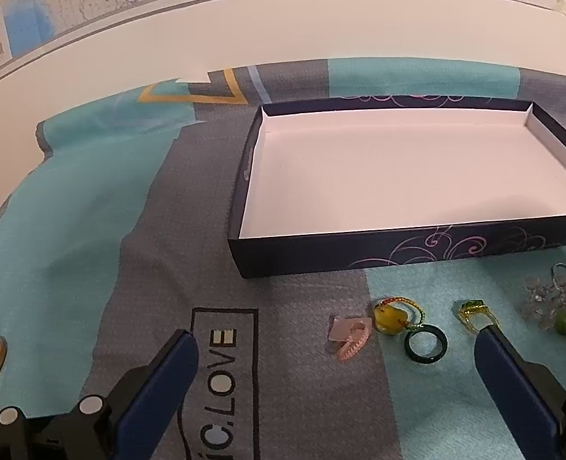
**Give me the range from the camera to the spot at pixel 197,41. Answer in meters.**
0.37

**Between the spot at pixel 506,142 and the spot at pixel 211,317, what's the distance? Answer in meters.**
0.31

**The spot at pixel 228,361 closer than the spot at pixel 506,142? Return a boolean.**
true

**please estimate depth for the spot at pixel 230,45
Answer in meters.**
0.37

